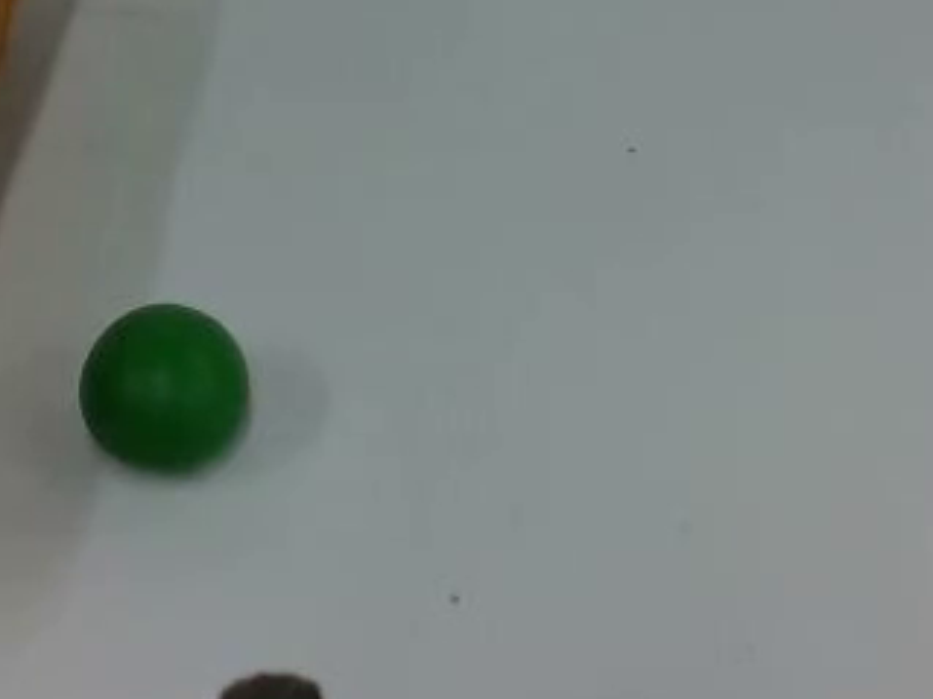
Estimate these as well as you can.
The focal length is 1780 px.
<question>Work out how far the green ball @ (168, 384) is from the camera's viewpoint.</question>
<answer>around 44.4 centimeters</answer>
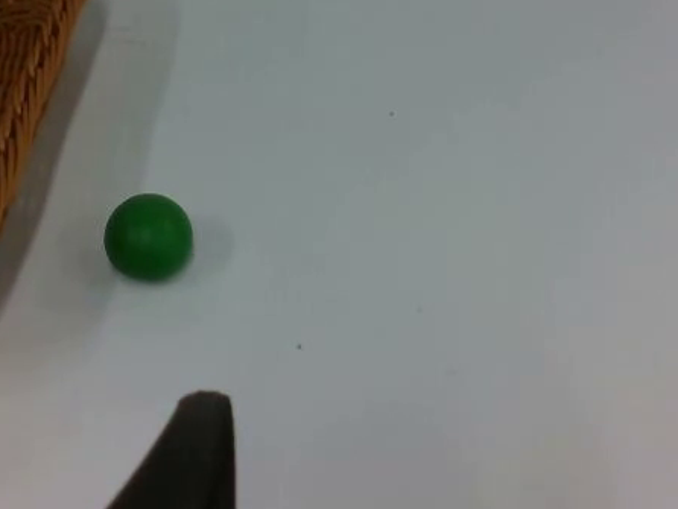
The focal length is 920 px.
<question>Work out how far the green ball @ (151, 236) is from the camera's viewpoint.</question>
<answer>around 44.4 centimeters</answer>
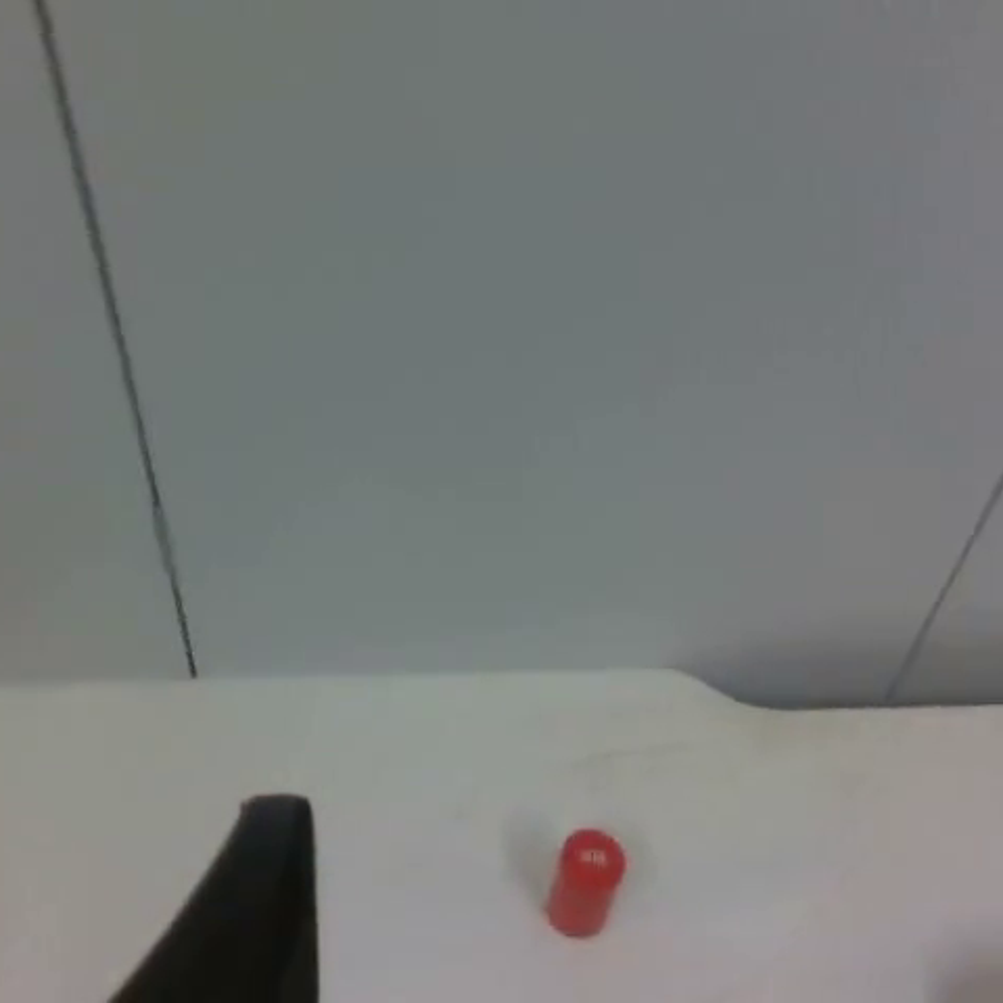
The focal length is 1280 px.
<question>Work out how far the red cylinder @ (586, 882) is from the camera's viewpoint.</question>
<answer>around 57.5 centimeters</answer>
